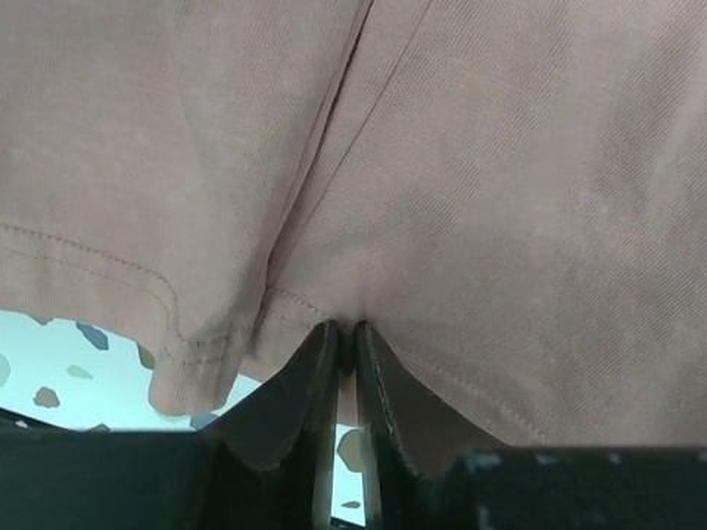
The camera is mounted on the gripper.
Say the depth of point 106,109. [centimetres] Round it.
Approximately 14 centimeters.
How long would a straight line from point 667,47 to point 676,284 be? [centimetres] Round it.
Approximately 5 centimeters.
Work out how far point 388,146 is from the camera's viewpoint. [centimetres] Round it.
Approximately 13 centimeters.
